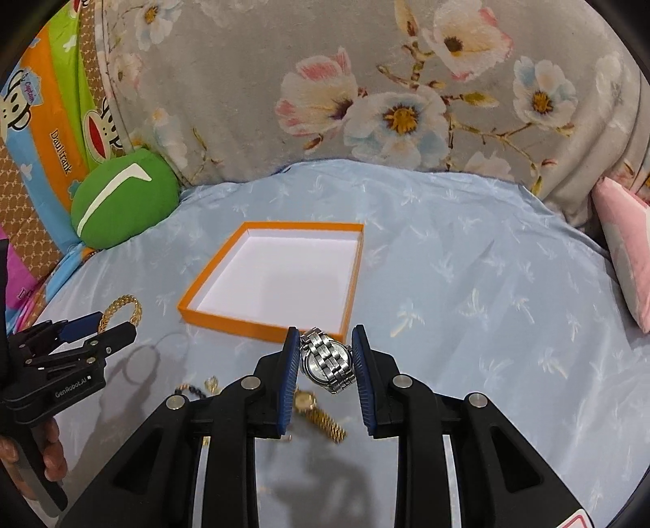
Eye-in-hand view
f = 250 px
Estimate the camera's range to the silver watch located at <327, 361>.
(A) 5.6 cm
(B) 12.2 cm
(B)
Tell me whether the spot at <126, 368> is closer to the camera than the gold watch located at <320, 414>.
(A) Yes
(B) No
(B)
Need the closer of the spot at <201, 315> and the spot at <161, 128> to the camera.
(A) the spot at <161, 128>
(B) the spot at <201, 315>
(B)
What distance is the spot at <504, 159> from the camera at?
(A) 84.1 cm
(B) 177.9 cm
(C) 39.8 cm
(C)
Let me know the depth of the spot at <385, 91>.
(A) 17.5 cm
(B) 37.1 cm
(B)
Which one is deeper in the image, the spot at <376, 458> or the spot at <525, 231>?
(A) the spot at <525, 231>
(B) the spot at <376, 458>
(A)
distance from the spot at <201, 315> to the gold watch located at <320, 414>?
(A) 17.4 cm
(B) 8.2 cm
(A)
